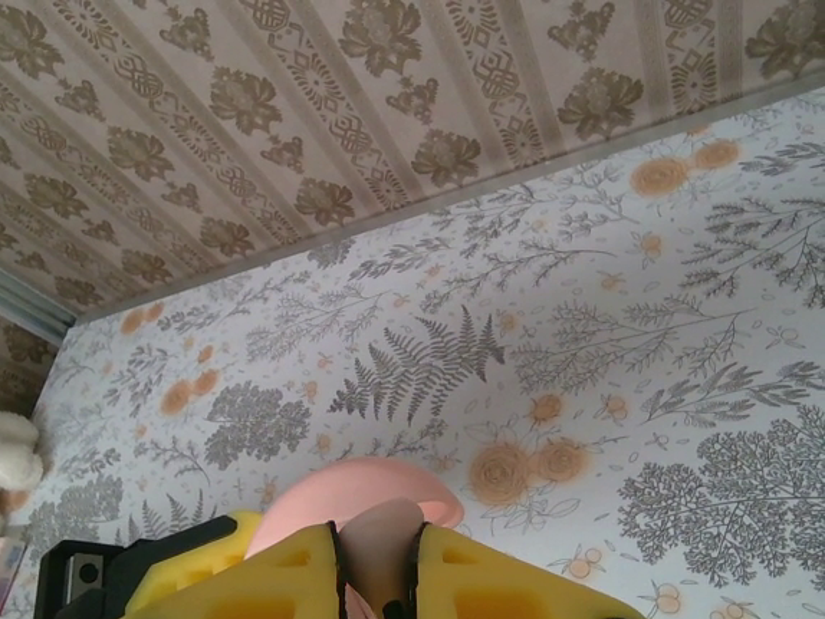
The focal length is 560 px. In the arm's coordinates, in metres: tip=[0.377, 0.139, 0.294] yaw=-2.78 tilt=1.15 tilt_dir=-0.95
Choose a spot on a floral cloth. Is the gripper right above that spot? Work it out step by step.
Floral cloth: pixel (584, 341)
Spot straight below the gripper: (376, 557)
Gap right in the image: about 0.023 m
Gap up in the image: about 0.214 m
Image right, in the arm's axes = (cos(yaw), sin(yaw)) = (cos(-2.78), sin(-2.78)) = (-0.935, -0.354)
Image up, in the arm's axes = (-sin(yaw), cos(yaw)) = (0.354, -0.935)
Move = gap right * image right + gap up * image up = 0.023 * (-0.935, -0.354) + 0.214 * (0.354, -0.935) = (0.054, -0.208) m
Goal = tip + move = (0.377, 0.139) + (0.054, -0.208) = (0.431, -0.069) m
Distance to move = sqrt(0.054^2 + (-0.208)^2) = 0.215 m
Lined up (within 0.02 m)? 0.215 >= 0.02, so no
